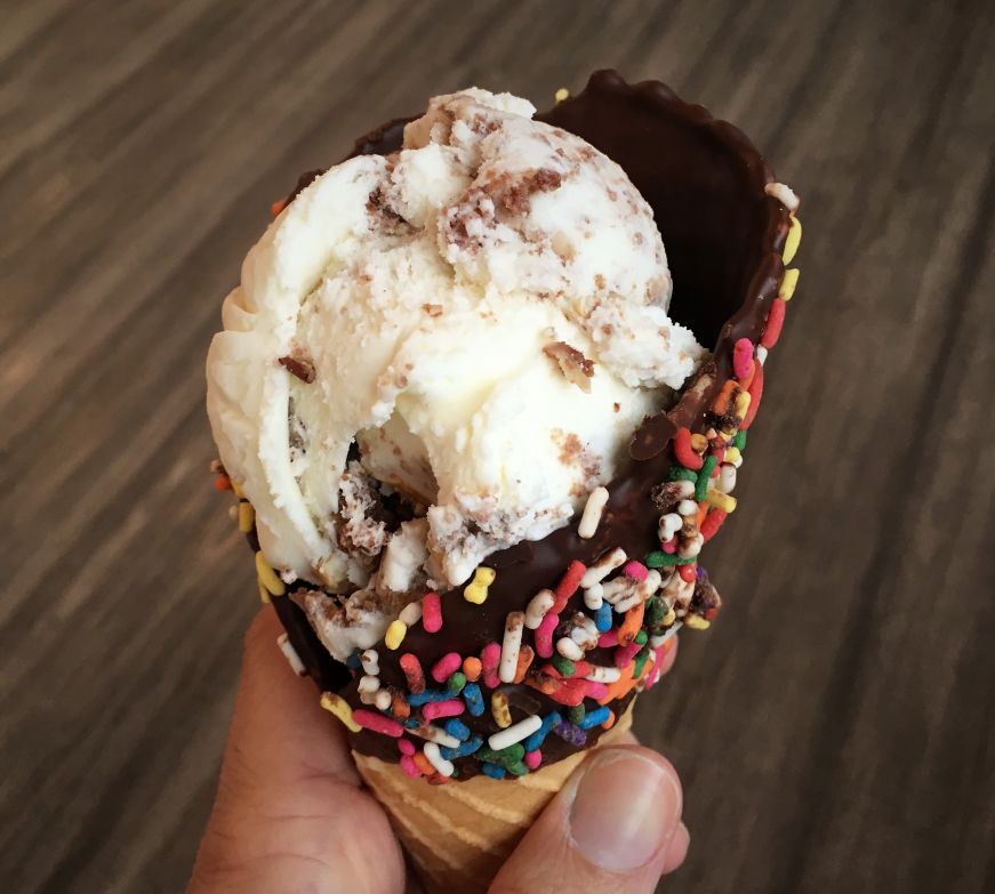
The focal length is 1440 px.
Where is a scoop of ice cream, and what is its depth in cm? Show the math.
Position in the image: (441, 354)
Edges: (281, 569), (592, 149)
Apparent size = √((592 - 281)² + (569 - 149)²) = 523 px
True size ≈ 6.1 cm
Distance = focal length × true size / apparent size = 1440 × 6.1 / 523 = 16.8 cm
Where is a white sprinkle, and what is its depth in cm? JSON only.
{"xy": [511, 646], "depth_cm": 16.7}
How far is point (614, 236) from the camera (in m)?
0.17
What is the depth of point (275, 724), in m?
0.24
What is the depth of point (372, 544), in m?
0.17
